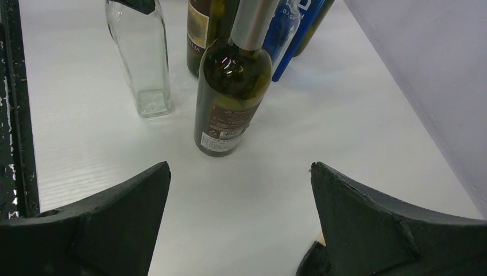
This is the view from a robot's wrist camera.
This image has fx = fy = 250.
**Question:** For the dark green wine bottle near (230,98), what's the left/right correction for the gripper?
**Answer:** From here, 1.0 cm to the left.

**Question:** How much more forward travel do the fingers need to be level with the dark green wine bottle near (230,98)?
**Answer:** Roughly 10.1 cm.

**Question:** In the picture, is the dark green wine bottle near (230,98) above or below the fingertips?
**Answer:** In the picture, the dark green wine bottle near (230,98) is above the fingertips.

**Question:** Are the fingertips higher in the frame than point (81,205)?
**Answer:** Yes.

